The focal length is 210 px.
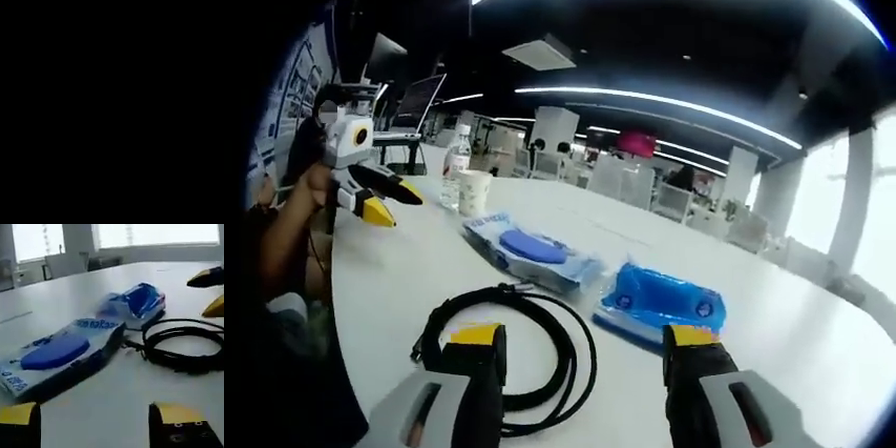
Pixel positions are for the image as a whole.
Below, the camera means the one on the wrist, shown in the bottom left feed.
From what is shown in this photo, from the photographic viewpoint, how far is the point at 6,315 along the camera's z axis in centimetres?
55.5

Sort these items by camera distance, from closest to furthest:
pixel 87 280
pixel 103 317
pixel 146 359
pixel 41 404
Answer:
pixel 41 404, pixel 146 359, pixel 103 317, pixel 87 280

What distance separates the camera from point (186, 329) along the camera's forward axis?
0.336m

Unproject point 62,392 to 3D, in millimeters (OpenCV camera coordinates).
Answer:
(-54, 64, 227)

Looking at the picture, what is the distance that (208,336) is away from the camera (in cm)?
31.0

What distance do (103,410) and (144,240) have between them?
2.641 meters

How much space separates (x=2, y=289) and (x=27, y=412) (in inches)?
110.69

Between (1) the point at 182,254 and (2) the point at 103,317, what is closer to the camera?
(2) the point at 103,317

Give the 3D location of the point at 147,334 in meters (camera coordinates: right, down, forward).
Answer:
(0.060, -0.002, 0.355)

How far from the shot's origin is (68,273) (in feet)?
6.184

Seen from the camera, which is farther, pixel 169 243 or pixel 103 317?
pixel 169 243

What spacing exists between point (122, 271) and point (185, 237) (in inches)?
54.18

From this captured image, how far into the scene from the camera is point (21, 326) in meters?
0.450

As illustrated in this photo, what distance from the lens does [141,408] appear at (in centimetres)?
19.4

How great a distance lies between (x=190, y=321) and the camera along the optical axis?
38.1 centimetres

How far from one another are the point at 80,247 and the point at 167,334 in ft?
10.024

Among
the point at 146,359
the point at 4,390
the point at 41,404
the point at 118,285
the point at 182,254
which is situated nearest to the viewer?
the point at 41,404

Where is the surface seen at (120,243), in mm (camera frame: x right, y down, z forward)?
(125, -1256, 2700)

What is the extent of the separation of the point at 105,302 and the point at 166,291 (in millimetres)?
315

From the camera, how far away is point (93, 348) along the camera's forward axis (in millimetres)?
280

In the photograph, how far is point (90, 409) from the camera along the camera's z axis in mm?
199

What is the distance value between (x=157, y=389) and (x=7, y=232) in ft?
17.600
